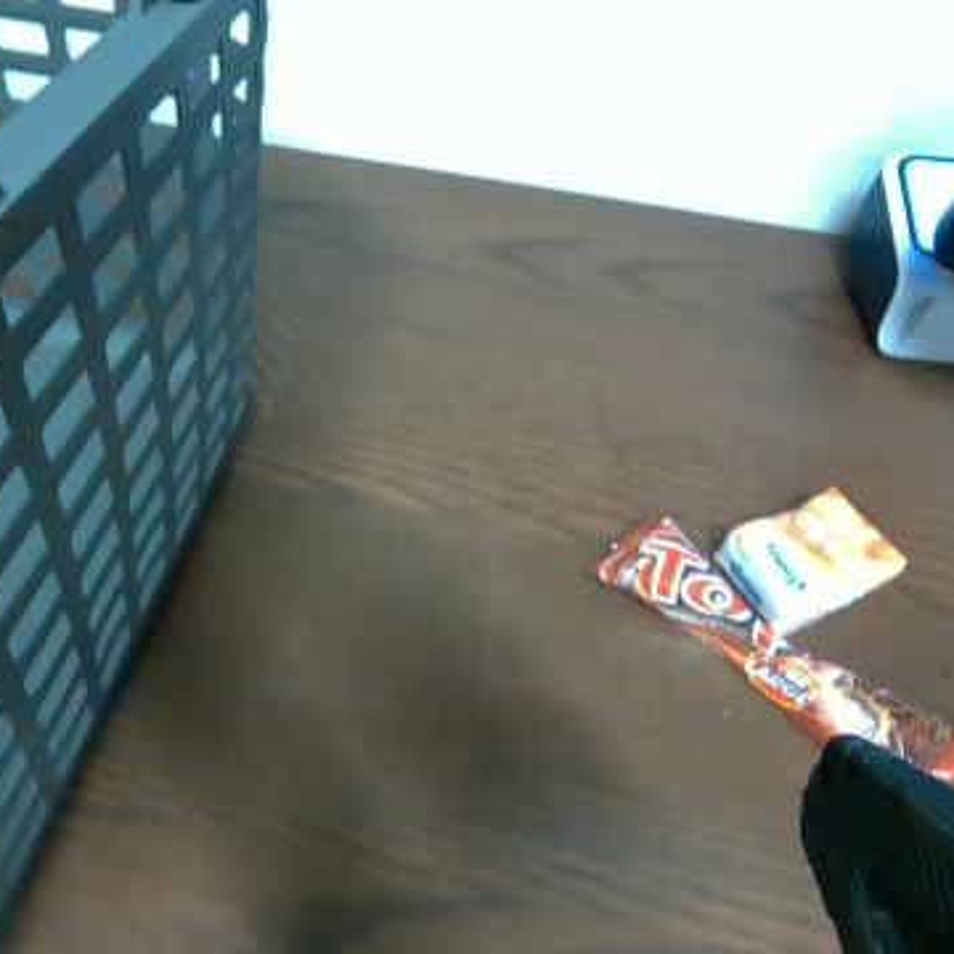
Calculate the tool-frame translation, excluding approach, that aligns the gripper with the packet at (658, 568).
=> 128 millimeters right; 147 millimeters down
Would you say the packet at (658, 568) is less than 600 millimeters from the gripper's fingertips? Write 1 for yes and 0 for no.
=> 1
